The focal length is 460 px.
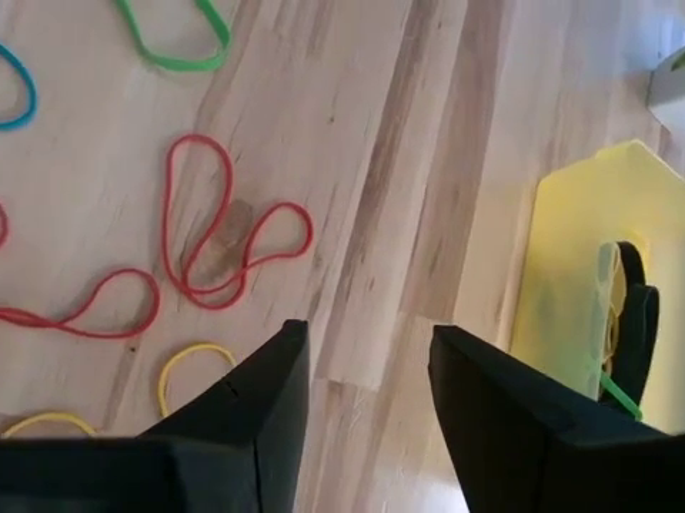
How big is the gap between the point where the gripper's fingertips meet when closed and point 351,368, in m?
0.150

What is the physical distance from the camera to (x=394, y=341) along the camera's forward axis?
270 millimetres

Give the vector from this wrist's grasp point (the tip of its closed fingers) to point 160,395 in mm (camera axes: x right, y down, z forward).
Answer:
(-88, 42, 91)

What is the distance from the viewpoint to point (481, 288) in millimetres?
311

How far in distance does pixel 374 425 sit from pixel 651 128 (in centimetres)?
40.1

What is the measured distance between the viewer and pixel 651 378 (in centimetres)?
40.2

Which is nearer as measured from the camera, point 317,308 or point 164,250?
point 164,250

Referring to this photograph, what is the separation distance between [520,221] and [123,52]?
27.1 centimetres

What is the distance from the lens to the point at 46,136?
184 mm

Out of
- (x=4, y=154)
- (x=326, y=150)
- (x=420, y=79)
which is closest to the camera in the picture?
(x=4, y=154)

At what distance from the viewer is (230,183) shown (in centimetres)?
22.3

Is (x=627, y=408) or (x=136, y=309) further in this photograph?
(x=627, y=408)

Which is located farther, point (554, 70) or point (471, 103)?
point (554, 70)

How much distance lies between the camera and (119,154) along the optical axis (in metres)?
0.198

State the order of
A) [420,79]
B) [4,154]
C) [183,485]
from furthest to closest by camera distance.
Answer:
[420,79] → [4,154] → [183,485]

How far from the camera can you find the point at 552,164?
0.362 m

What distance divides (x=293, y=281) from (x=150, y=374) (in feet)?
0.263

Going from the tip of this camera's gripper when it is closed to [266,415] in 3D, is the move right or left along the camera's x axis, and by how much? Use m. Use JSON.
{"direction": "left", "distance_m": 0.019}

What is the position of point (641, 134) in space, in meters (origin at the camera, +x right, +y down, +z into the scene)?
(0.281, -0.115, 0.437)

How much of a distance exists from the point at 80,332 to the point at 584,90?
41.1cm

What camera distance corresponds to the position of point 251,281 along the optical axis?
0.744ft

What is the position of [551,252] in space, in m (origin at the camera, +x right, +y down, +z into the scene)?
(0.143, -0.002, 0.320)

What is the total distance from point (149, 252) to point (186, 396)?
0.219 feet

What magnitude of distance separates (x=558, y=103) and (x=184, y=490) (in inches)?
16.08

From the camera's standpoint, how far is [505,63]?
34.1 cm

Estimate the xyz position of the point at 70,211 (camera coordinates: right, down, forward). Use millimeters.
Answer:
(-112, -19, 187)

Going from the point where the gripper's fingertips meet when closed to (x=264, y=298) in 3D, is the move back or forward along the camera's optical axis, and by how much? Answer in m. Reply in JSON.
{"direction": "forward", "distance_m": 0.121}
